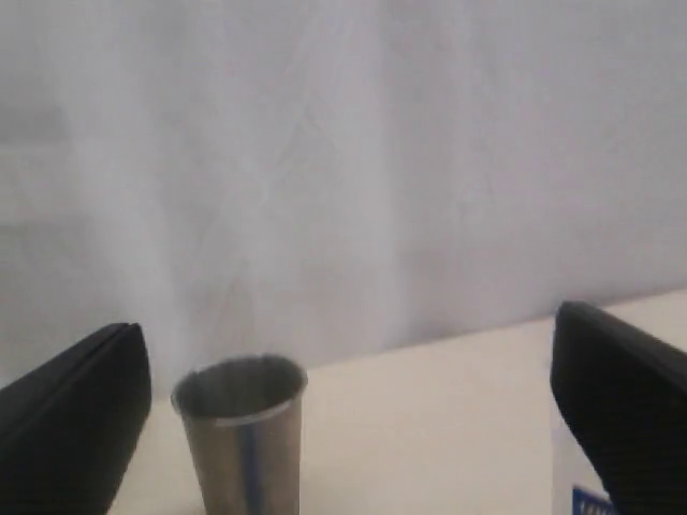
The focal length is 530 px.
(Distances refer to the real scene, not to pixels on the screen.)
<question>Let me check the distance from the point at <462, 391> to the point at <506, 456>. No need to be exact. Don't use digits.</question>
<answer>One hundred twelve millimetres</answer>
<question>please estimate depth for the point at <91, 63>
No need to be exact. Don't use digits.</question>
<answer>Four hundred eighty millimetres</answer>
<question>The point at <462, 391> — depth? No need to be exact. Don't use digits.</question>
<answer>Five hundred seventy-two millimetres</answer>
<question>The point at <319, 289> is it farther from camera than the point at <514, 412>?</question>
<answer>Yes</answer>
<question>How much further from the camera does the point at <624, 118> appear to be than the point at <506, 456>? No need to be exact. Don't use digits.</question>
<answer>Two hundred eighteen millimetres</answer>
<question>The point at <619, 258>: less than 1700 millimetres from camera?</question>
<answer>Yes</answer>
